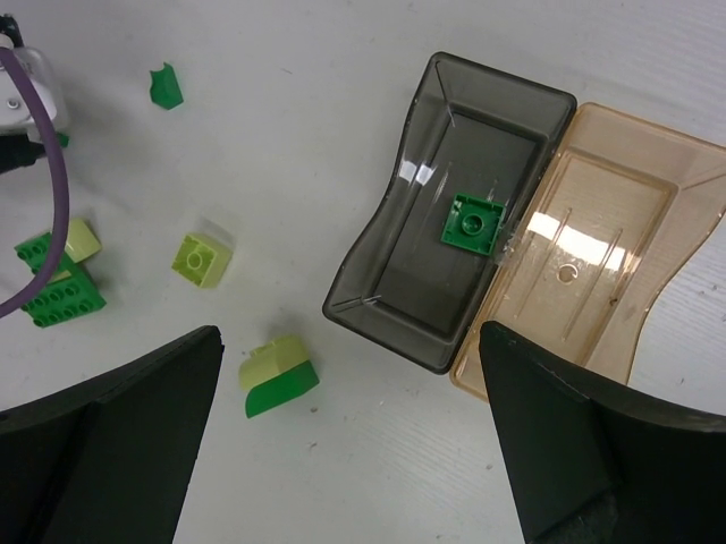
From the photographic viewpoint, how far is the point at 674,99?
0.867 ft

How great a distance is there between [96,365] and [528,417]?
396mm

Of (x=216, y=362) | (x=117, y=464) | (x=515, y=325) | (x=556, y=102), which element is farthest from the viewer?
(x=515, y=325)

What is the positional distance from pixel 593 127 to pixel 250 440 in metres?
0.32

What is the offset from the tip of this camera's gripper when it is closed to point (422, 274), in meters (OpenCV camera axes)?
(0.044, -0.020, 0.159)

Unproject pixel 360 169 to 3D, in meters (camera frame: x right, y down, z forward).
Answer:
(-0.004, -0.075, 0.319)

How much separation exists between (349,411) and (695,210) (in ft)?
0.81

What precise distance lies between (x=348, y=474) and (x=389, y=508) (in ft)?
0.12

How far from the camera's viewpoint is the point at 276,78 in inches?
13.13

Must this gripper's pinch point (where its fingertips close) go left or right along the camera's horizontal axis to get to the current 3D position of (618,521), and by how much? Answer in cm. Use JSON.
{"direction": "right", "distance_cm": 4.5}

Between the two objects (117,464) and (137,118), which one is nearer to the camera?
(117,464)

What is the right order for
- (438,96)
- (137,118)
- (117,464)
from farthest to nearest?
(137,118) > (438,96) > (117,464)

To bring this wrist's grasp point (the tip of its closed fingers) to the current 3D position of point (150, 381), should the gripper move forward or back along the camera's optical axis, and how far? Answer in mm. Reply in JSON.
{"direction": "back", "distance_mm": 48}

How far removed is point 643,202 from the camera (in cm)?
27.0

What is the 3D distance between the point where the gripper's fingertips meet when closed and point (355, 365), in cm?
18.1

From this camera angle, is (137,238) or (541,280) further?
(137,238)

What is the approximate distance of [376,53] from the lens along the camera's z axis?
31.3 centimetres

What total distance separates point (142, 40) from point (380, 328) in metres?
0.31

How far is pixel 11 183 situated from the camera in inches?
16.07

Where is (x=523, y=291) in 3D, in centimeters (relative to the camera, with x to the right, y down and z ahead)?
(10.3, 1.1, 29.1)

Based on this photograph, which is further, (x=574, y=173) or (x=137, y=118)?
(x=137, y=118)

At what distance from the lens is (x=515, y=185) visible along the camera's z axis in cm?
28.9

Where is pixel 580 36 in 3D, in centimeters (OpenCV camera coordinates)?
(13.4, -14.9, 27.7)

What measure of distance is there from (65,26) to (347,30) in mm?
261

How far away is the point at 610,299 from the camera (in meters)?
0.28

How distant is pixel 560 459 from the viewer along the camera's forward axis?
0.289 feet

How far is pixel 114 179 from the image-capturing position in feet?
1.24
